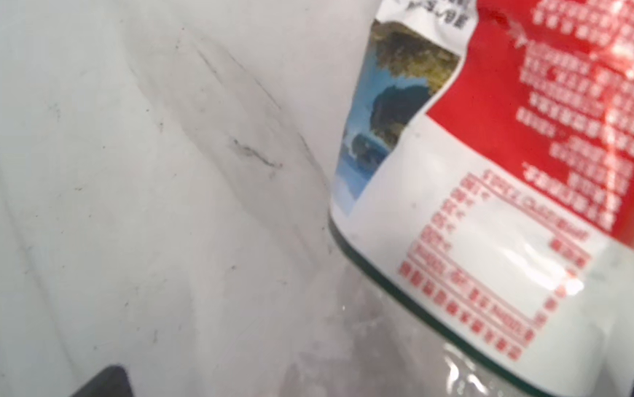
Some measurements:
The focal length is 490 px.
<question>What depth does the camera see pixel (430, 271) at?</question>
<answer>Estimated at 8.0 cm.</answer>
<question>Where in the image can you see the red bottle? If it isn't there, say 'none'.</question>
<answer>(525, 141)</answer>
